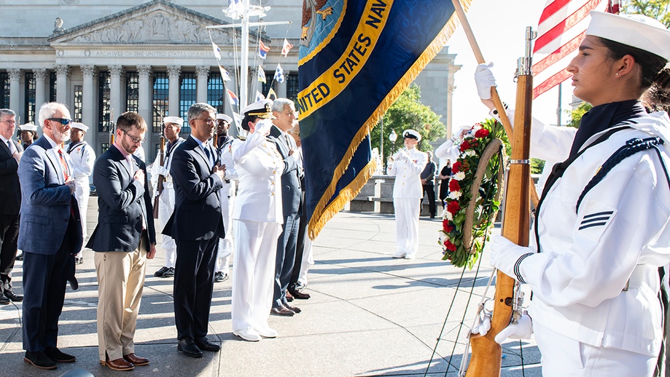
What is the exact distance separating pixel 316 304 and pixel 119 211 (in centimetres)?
301

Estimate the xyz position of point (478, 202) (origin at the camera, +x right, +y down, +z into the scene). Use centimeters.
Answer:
(86, 8, 341)

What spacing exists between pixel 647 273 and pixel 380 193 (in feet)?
64.6

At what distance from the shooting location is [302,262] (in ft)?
25.7

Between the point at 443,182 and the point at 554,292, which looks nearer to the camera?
the point at 554,292

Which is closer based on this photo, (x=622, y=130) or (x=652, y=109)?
(x=622, y=130)

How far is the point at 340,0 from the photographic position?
12.5 ft

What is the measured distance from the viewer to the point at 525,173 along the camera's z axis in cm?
251

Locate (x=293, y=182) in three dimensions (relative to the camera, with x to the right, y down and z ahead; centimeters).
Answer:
(-49, -7, 664)

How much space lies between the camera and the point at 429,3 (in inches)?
146

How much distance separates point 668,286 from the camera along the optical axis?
262 centimetres

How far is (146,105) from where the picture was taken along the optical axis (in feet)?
187

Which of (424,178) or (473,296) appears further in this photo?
(424,178)

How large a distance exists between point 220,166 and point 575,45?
3420 mm

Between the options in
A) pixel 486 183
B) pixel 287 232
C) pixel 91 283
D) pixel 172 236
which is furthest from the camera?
pixel 91 283

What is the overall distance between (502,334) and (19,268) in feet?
28.6

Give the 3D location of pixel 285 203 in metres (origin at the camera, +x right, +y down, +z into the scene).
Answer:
(-0.57, 0.18, 6.53)

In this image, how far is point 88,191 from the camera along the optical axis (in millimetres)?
10078

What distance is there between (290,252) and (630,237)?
5.12 m

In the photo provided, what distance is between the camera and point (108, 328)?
15.3 feet

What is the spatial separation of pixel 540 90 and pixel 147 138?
5662 centimetres

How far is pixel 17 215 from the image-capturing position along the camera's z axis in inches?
286

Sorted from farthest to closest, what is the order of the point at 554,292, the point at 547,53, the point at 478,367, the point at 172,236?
the point at 172,236, the point at 547,53, the point at 478,367, the point at 554,292
